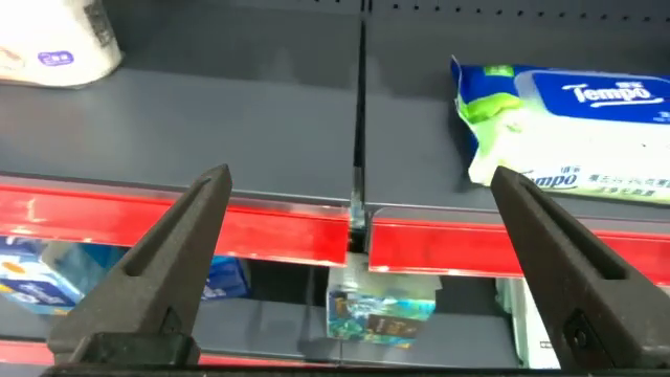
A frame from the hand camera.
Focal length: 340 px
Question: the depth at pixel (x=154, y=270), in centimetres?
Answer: Roughly 7.7cm

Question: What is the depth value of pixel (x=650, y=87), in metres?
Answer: Roughly 0.251m

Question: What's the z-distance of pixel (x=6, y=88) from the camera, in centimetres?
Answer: Roughly 30.8cm

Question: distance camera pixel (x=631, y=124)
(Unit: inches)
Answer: Roughly 8.9in

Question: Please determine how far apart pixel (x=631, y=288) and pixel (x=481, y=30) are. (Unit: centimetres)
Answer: Roughly 42.8cm

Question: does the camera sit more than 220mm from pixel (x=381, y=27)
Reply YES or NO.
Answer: YES

